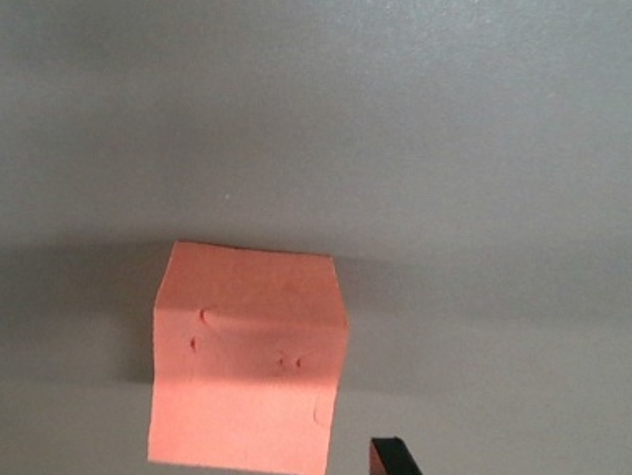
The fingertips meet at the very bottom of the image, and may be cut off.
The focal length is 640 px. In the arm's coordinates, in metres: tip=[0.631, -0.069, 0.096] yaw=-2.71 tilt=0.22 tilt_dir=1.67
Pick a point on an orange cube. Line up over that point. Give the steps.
Orange cube: pixel (244, 359)
Where the gripper would land: (202, 345)
Gap right in the picture ~ 0.014 m
Gap up in the picture ~ -0.004 m
Picture right, in the arm's axes = (cos(yaw), sin(yaw)) = (cos(-2.71), sin(-2.71)) = (-0.908, -0.418)
Picture up, in the arm's axes = (-sin(yaw), cos(yaw)) = (0.418, -0.908)
Move = gap right * picture right + gap up * picture up = 0.014 * (-0.908, -0.418) + (-0.004) * (0.418, -0.908) = (-0.014, -0.002) m
Goal = tip + move = (0.631, -0.069) + (-0.014, -0.002) = (0.617, -0.071) m
Distance to move = sqrt((-0.014)**2 + (-0.002)**2) = 0.014 m
Lined up before moving (within 0.02 m)? 0.014 < 0.02, so yes
